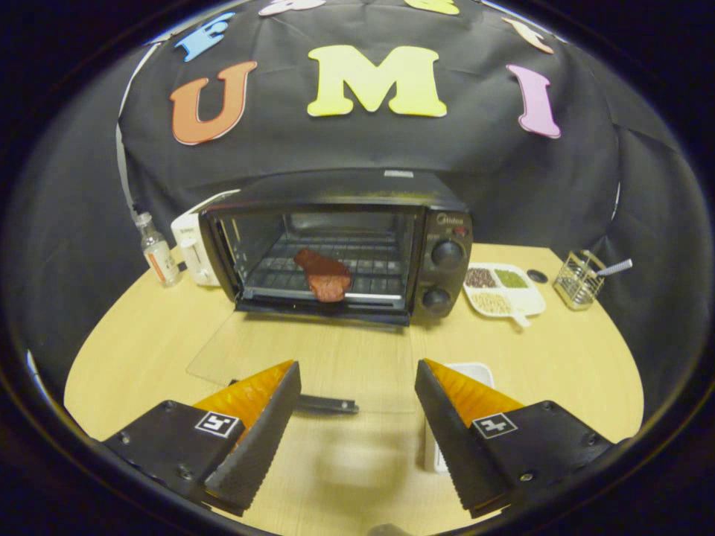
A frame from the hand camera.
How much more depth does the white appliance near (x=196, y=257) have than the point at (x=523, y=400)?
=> 17.7 cm
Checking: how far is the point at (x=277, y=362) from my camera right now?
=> 28.4 cm
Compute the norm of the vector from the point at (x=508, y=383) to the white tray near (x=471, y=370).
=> 7.7 cm
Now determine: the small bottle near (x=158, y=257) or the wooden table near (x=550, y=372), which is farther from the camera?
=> the small bottle
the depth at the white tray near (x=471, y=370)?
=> 22.4 cm
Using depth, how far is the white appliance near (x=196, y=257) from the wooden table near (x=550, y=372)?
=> 61.6 cm
